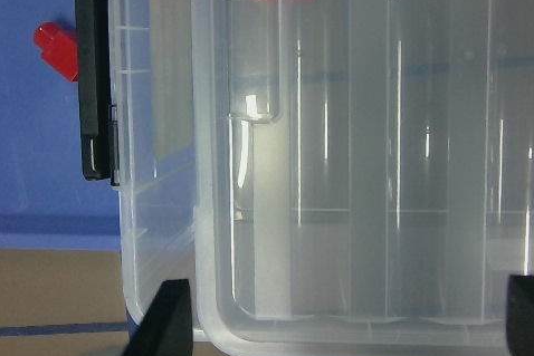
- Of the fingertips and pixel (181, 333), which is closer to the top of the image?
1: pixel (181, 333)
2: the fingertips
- 2
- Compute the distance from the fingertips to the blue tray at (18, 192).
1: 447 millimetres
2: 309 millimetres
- 1
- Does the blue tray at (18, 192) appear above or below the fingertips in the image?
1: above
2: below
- 1
